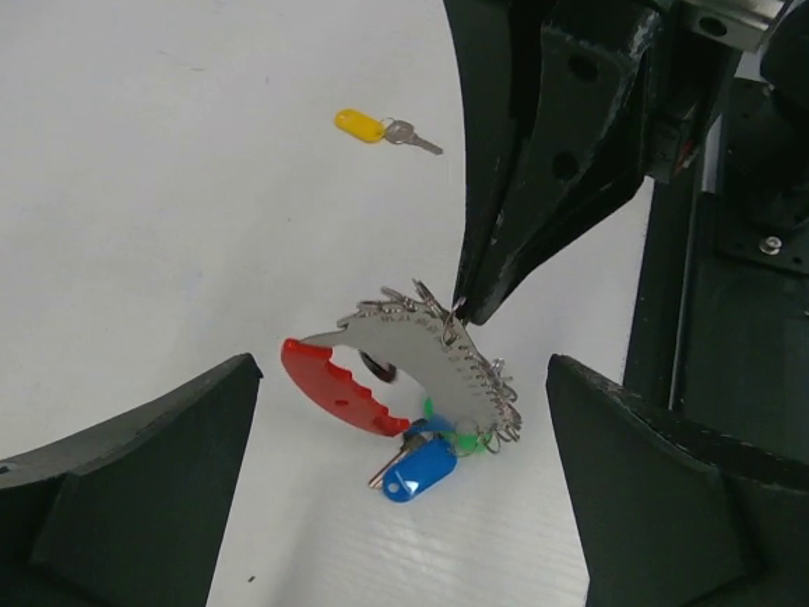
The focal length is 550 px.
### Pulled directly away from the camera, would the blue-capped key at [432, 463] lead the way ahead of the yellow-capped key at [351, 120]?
no

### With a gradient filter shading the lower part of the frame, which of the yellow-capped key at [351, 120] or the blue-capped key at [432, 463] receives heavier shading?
the blue-capped key

